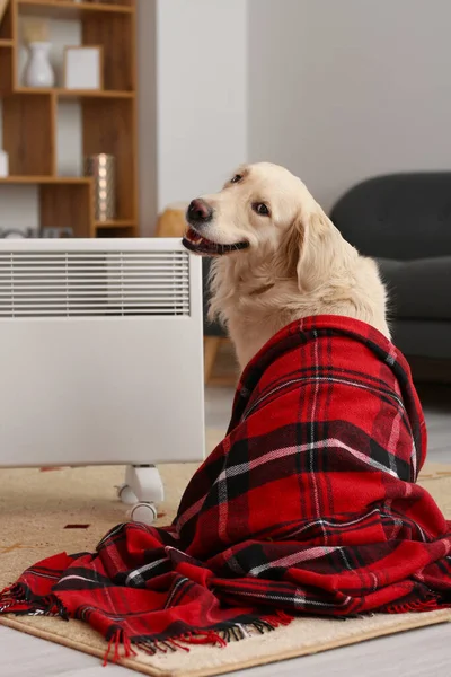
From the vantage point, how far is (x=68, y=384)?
2090 mm

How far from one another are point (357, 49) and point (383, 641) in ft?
12.6

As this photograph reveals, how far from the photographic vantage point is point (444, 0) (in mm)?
4340

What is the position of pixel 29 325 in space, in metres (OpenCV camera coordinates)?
(-0.39, -0.03, 2.08)

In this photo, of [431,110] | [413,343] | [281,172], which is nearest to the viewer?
[281,172]

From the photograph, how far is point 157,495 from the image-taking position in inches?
83.7

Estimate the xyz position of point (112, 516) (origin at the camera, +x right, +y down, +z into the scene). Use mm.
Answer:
(-236, 370, 2164)

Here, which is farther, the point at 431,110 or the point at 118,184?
the point at 118,184

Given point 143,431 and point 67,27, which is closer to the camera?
point 143,431

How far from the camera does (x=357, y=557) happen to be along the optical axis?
153cm

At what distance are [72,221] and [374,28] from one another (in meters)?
1.78

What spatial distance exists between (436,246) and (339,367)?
101 inches

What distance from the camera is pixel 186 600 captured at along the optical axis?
146 centimetres

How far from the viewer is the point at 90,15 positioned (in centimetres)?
536

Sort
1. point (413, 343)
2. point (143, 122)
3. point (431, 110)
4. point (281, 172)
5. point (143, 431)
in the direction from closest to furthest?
point (281, 172), point (143, 431), point (413, 343), point (431, 110), point (143, 122)

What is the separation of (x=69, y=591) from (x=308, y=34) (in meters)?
4.04

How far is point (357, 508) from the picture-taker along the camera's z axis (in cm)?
158

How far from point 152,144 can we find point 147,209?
0.33 m

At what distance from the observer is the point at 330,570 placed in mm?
1504

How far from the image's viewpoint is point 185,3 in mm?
5230

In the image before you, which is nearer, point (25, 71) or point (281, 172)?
point (281, 172)

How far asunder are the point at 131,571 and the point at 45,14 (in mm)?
4260

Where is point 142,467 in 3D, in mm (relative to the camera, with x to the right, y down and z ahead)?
(-172, 268, 2162)
